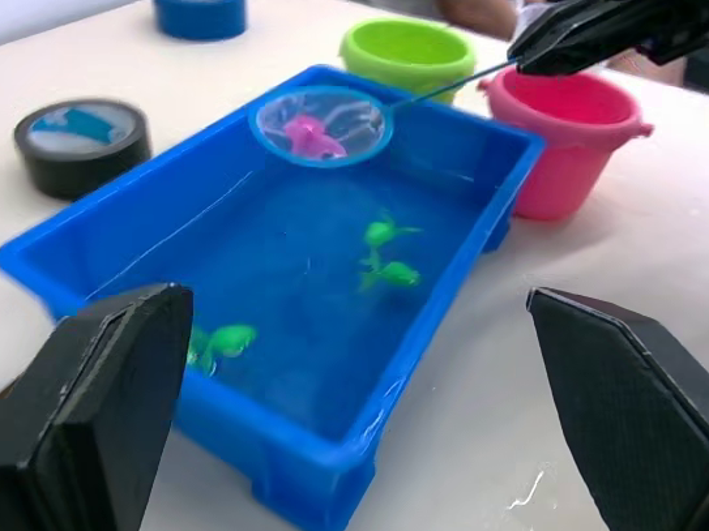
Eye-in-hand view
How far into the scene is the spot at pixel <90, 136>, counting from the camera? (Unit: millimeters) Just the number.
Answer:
405
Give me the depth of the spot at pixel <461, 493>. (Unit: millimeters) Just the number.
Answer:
250
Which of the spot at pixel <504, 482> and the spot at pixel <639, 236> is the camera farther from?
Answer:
spot at pixel <639, 236>
